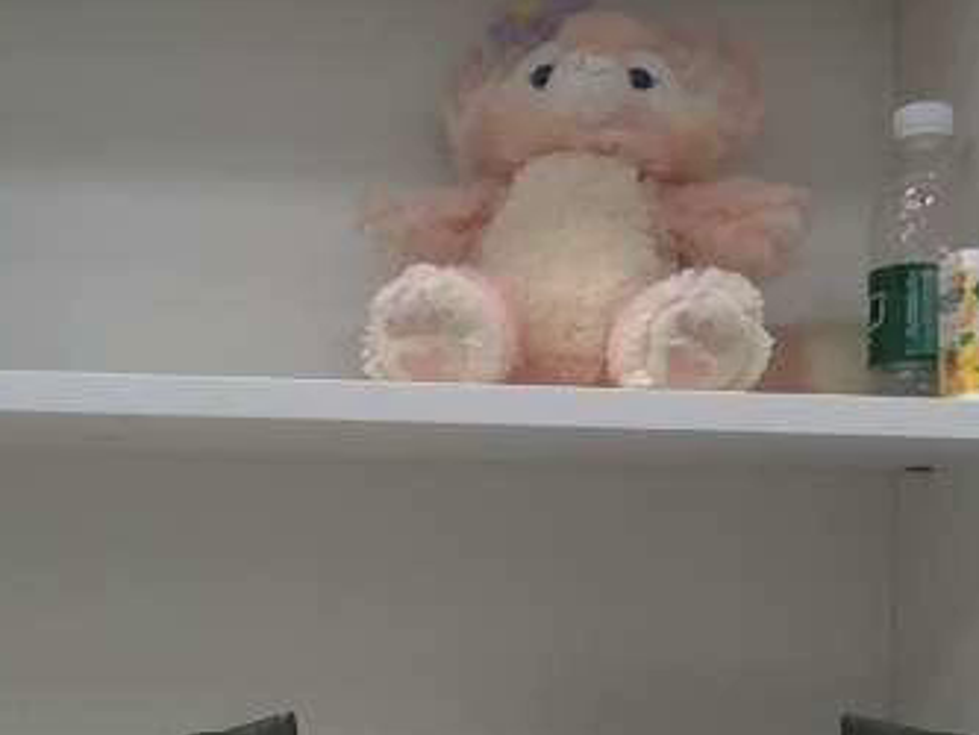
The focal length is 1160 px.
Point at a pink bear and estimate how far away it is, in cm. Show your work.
Location: (592, 257)
Edges: (404, 194), (804, 204)
Span in the image = √((804 − 404)² + (204 − 194)²) = 400 px
Real span ≈ 22.5 cm
Distance from the camera = focal length × real span ÷ span in the image = 1160 × 22.5 ÷ 400 = 65.2 cm
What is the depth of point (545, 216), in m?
0.636
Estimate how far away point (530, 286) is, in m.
0.618
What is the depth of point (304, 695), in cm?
73.9
